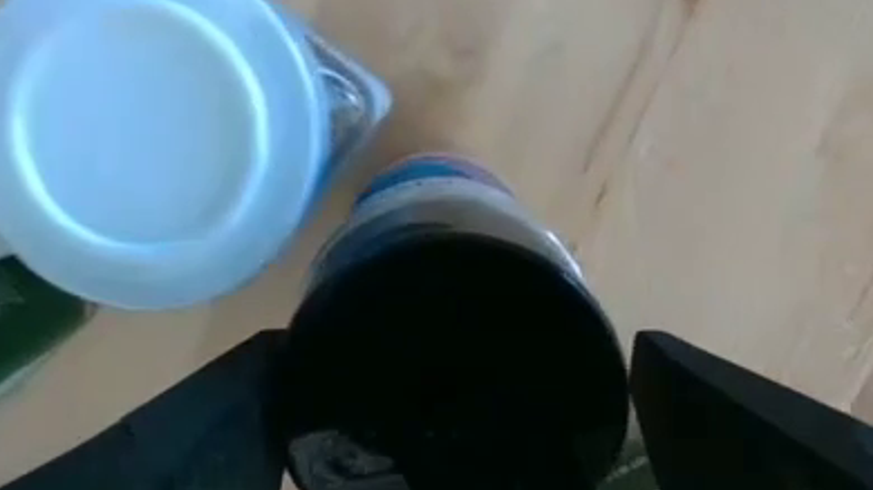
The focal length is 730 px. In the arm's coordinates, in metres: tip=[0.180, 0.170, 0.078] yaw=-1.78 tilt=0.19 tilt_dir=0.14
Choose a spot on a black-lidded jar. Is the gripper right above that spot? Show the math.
Black-lidded jar: at (451, 388)
Going straight down, the gripper lands at: (469, 358)
Offset right in the picture ≈ -0.004 m
Offset up in the picture ≈ 0.002 m
Picture right, in the arm's axes = (cos(yaw), sin(yaw)) = (cos(-1.78), sin(-1.78)) = (-0.208, -0.978)
Picture up, in the arm's axes = (-sin(yaw), cos(yaw)) = (0.978, -0.208)
Move = offset right * picture right + offset up * picture up = -0.004 * (-0.208, -0.978) + 0.002 * (0.978, -0.208) = (0.003, 0.003) m
New position = tip + move = (0.180, 0.170) + (0.003, 0.003) = (0.183, 0.173) m
Length of the move = sqrt(0.003^2 + 0.003^2) = 0.004 m
Lined up (within 0.02 m)? 0.004 < 0.02, so yes
